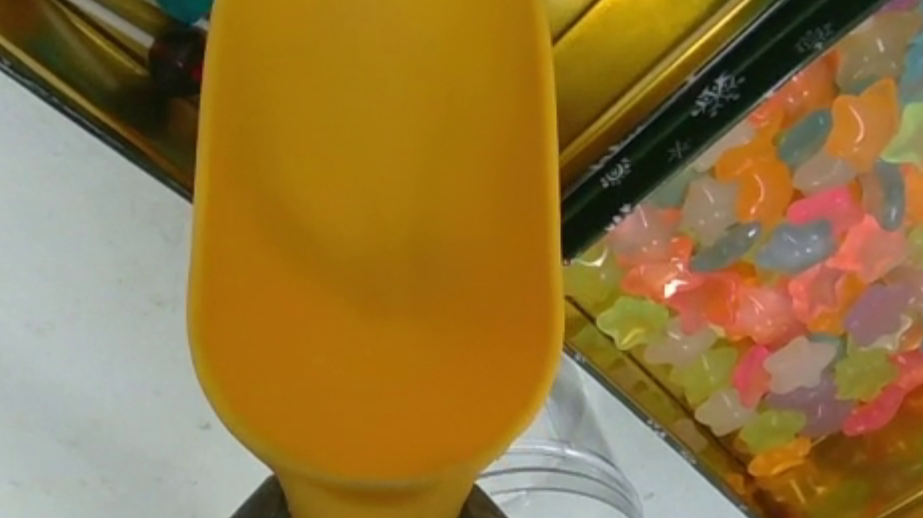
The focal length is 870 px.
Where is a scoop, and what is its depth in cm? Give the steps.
Pixel: (371, 295)
Endpoints: (201, 380), (549, 380)
Size in pixels = 549 - 201 = 348 px
True size ≈ 5.1 cm
Depth = focal length * true size / size in pixels = 870 * 5.1 / 348 = 12.8 cm
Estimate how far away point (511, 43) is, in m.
0.141
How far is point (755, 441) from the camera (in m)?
0.291
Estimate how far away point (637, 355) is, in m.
0.260
